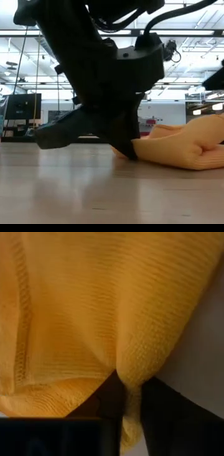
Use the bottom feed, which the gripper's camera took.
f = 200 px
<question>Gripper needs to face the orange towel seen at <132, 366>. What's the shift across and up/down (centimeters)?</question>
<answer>0.2 cm left; 1.3 cm up.</answer>
